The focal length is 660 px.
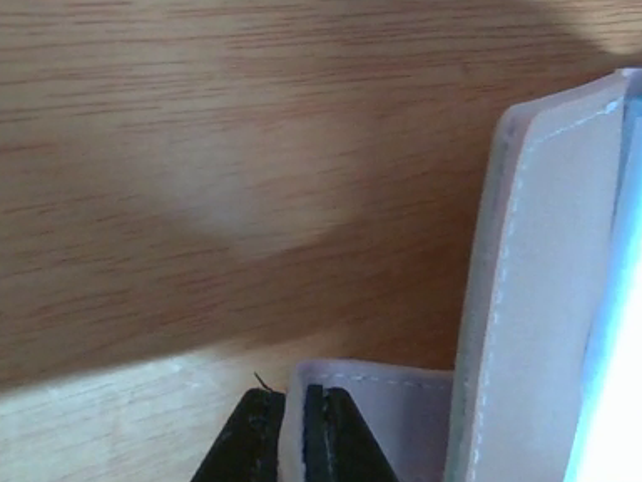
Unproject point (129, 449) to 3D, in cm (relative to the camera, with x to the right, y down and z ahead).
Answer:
(-3.2, 3.4, 10.9)

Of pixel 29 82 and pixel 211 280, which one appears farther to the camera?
pixel 211 280

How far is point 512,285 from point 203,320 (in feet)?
0.162

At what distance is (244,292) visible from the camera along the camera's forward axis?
0.108m

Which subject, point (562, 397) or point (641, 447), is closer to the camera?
point (562, 397)

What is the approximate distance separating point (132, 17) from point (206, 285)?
0.042 meters

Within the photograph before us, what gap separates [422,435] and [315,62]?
7.4 cm

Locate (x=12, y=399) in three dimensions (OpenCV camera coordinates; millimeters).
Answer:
(-45, 23, 94)

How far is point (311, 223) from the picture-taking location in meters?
0.109

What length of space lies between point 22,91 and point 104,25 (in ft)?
0.043

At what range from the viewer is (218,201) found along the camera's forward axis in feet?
0.323

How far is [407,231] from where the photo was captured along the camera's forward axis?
121 mm

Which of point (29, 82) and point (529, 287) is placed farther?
point (529, 287)

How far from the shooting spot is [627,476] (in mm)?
162

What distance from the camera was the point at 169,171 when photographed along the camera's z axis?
0.093 meters

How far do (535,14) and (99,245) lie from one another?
8.5cm

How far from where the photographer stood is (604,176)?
0.424 ft

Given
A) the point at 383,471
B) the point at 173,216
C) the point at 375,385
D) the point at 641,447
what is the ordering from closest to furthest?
the point at 383,471
the point at 173,216
the point at 375,385
the point at 641,447

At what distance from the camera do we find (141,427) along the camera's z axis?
0.355 ft

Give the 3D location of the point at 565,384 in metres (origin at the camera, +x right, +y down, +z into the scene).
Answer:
(0.049, 0.028, 0.135)

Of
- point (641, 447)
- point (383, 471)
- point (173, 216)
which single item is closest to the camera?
point (383, 471)

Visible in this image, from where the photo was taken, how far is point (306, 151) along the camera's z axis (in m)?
0.103

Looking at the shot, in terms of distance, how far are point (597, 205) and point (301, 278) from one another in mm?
61
